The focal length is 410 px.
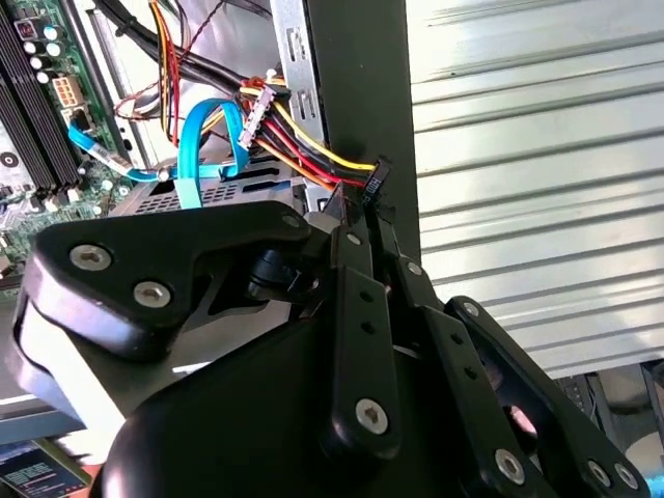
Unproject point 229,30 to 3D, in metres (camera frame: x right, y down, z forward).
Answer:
(-0.072, -0.155, 0.293)

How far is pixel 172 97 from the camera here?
0.258m

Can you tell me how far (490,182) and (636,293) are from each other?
0.236 meters

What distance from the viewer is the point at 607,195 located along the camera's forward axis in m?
0.392

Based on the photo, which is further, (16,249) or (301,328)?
(16,249)

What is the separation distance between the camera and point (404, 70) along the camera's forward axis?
0.159 m

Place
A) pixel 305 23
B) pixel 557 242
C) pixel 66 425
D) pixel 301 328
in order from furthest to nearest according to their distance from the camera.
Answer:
1. pixel 557 242
2. pixel 66 425
3. pixel 305 23
4. pixel 301 328

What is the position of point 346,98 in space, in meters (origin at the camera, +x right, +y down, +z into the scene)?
(0.006, -0.059, 0.162)

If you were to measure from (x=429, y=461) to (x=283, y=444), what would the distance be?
26mm

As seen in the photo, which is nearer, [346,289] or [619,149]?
[346,289]

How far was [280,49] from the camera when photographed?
157 mm

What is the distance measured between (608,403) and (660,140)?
0.428 metres

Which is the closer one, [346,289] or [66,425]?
[346,289]

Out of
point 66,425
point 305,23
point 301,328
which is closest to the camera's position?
point 301,328

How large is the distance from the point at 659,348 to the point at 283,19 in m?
0.578

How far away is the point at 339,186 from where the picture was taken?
0.536 ft

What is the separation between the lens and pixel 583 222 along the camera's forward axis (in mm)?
404

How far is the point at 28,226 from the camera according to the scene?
0.335 metres

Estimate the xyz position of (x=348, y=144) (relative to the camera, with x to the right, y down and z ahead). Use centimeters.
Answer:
(0.7, -4.3, 17.1)

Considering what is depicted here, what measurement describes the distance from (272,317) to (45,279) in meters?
0.057

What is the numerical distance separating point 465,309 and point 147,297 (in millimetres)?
86

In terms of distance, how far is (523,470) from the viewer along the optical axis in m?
0.068

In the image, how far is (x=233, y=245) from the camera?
0.094m
